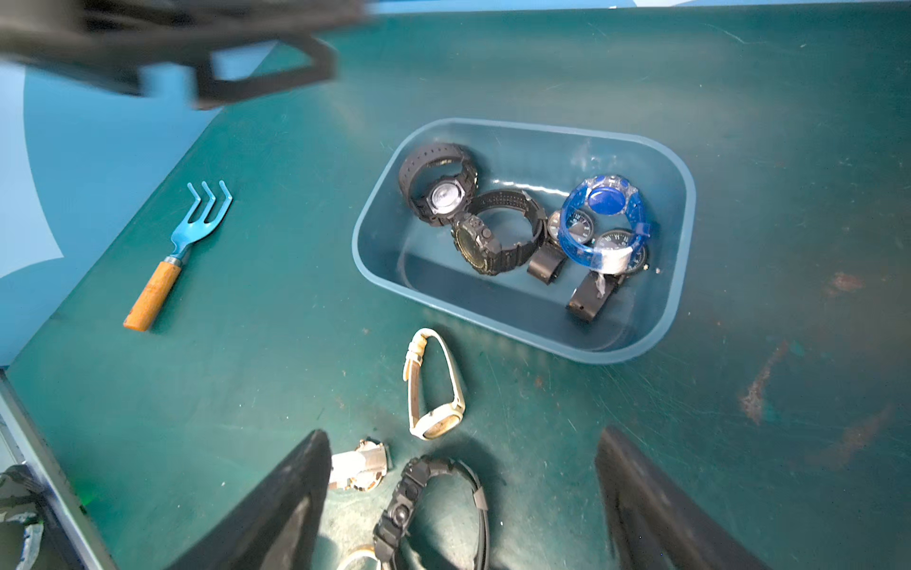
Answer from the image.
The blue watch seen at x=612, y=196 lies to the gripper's right.
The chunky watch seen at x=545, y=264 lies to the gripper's right.
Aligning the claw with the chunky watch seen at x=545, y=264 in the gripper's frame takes 75 mm right and 24 mm down.
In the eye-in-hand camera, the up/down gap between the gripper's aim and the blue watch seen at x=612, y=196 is 23 mm up.
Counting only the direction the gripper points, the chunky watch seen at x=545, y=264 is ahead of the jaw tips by 181 mm.
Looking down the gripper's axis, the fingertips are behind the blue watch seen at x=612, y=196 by 204 mm.
